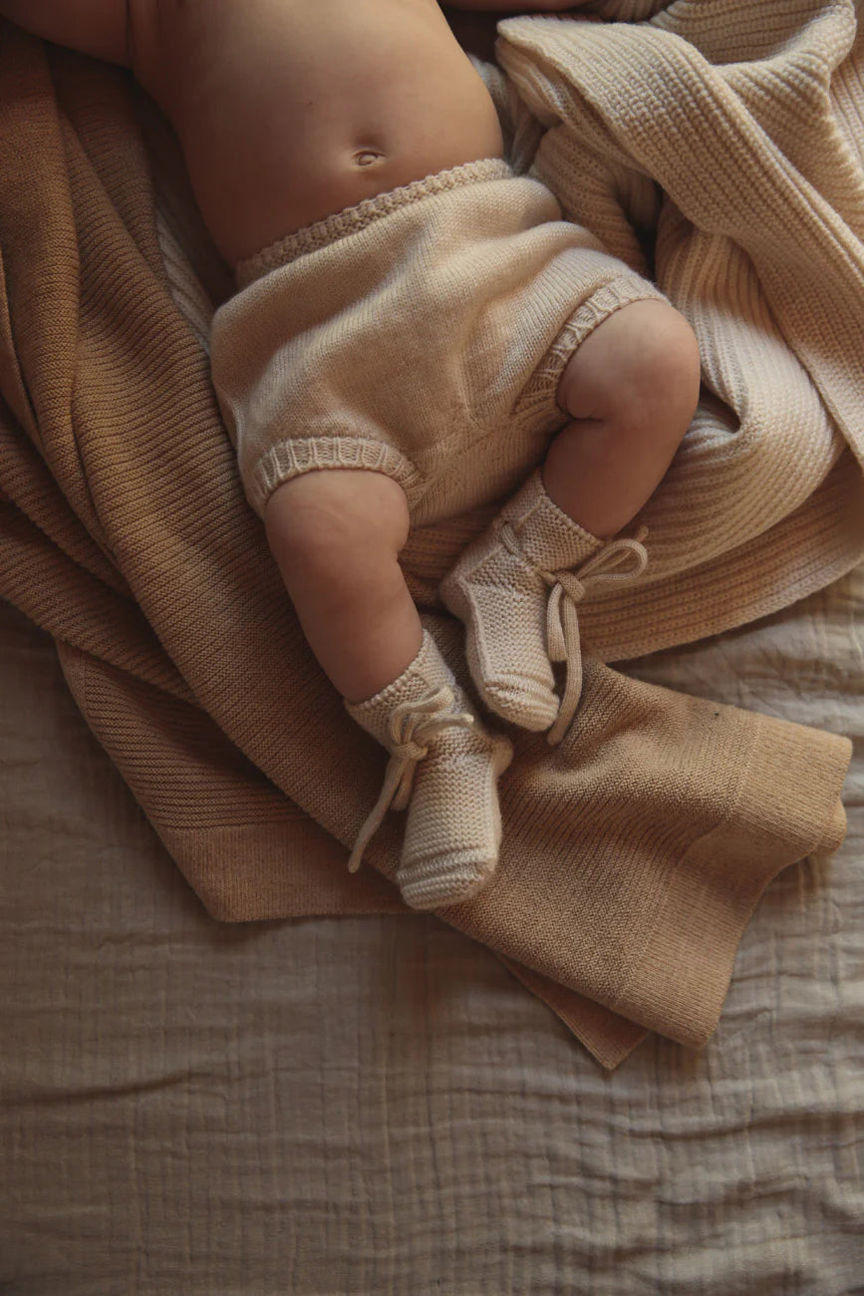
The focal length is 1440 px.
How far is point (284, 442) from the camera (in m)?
0.562
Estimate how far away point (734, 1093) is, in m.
0.586
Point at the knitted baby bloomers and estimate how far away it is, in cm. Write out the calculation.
Position in the image: (414, 337)
Opposite edges: (227, 423), (608, 255)
Apparent size = √((608 - 227)² + (423 - 255)²) = 416 px
Actual size ≈ 16.5 cm
Distance = focal length · actual size / apparent size = 1440 · 16.5 / 416 = 57.1 cm
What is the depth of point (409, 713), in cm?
55.9
